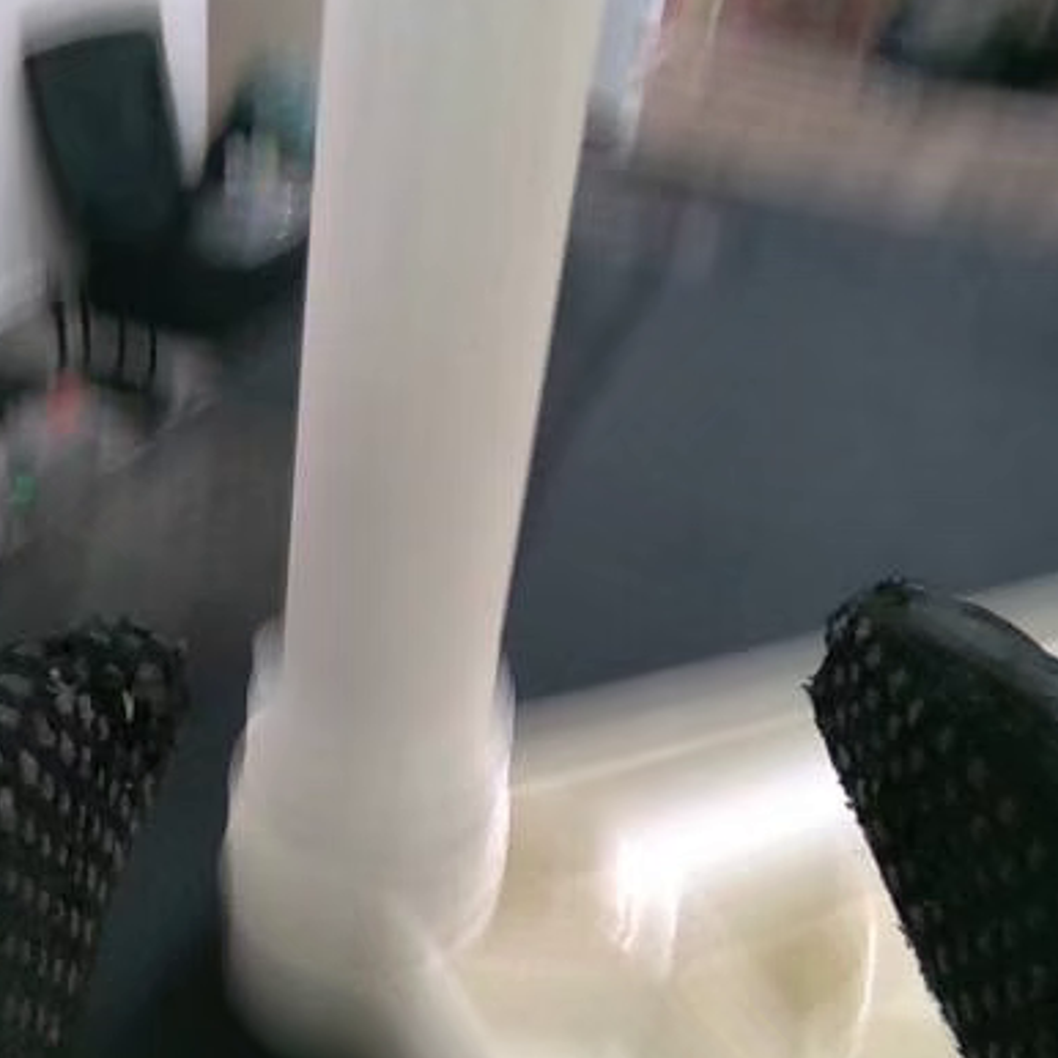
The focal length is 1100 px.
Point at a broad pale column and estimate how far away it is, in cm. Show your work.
Position in the image: (371, 793)
Endpoints: (296, 483), (519, 509)
Apparent size = sqrt((519 - 296)**2 + (509 - 483)**2) = 225 px
Actual size ~ 3.1 cm
Distance from the camera = focal length * actual size / apparent size = 1100 * 3.1 / 225 = 15.2 cm
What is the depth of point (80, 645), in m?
0.092
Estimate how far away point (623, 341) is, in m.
0.489
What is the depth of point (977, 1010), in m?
0.075
